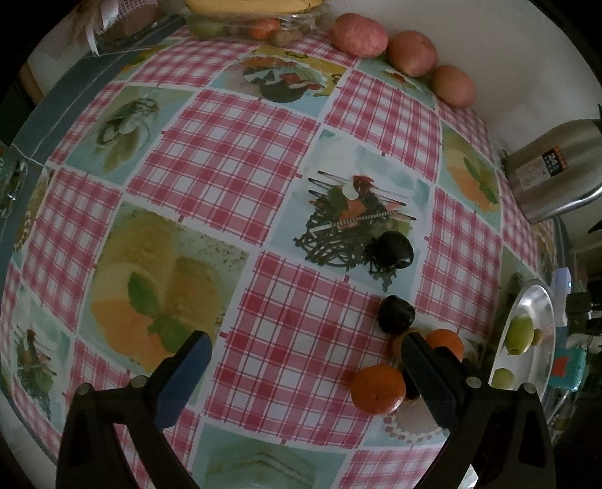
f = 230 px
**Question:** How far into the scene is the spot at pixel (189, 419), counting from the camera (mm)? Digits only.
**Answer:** 120

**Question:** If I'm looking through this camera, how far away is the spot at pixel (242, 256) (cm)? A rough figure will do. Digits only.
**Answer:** 15

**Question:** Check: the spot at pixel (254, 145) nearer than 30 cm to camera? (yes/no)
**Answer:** Yes

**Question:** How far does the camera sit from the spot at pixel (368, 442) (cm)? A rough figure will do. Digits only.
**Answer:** 14

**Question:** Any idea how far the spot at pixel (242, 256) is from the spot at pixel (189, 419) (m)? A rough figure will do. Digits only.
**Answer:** 0.12

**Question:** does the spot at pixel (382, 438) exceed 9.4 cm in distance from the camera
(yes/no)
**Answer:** Yes

